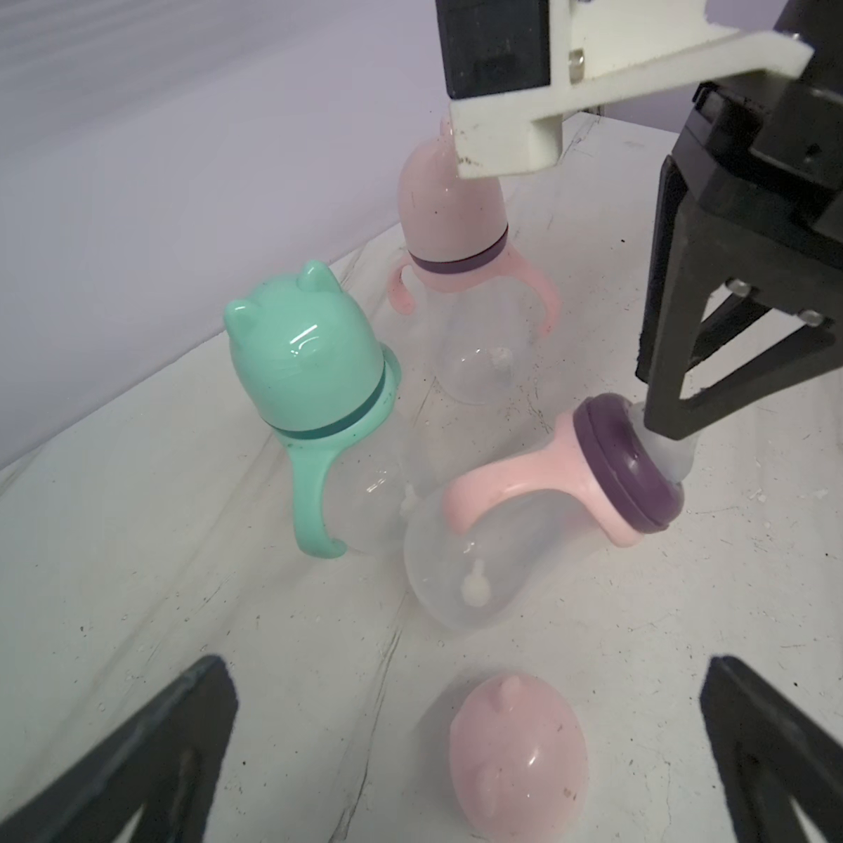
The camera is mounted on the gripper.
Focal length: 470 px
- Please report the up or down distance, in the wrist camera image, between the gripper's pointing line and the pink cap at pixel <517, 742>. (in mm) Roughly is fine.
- Down by 126 mm
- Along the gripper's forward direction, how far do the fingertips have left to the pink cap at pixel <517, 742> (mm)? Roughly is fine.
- 63 mm
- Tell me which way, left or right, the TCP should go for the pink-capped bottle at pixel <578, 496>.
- Right
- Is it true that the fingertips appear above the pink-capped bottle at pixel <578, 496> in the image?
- No
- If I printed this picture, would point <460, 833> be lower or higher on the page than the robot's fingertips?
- Lower
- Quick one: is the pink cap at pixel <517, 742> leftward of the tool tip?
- No
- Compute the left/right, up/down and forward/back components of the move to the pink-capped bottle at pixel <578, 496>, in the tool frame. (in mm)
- Right by 44 mm, down by 33 mm and forward by 105 mm
